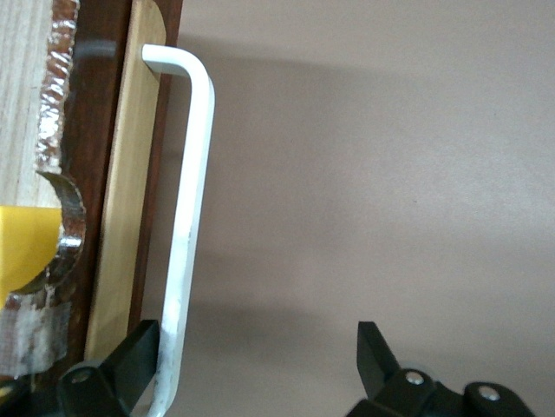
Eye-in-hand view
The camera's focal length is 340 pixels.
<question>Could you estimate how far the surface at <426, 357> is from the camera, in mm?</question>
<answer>271 mm</answer>
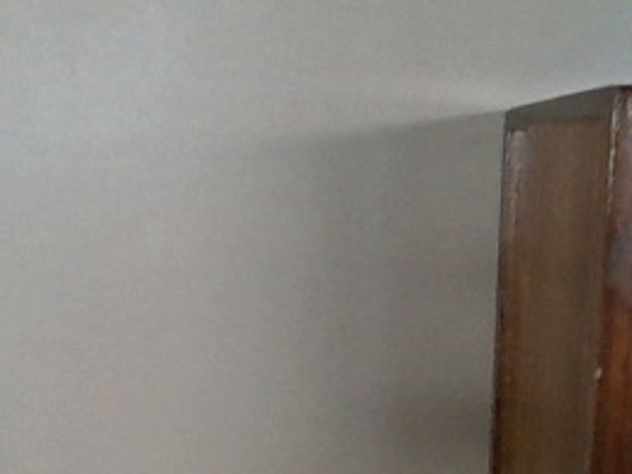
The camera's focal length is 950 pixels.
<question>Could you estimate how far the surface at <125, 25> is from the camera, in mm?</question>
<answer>584 mm</answer>
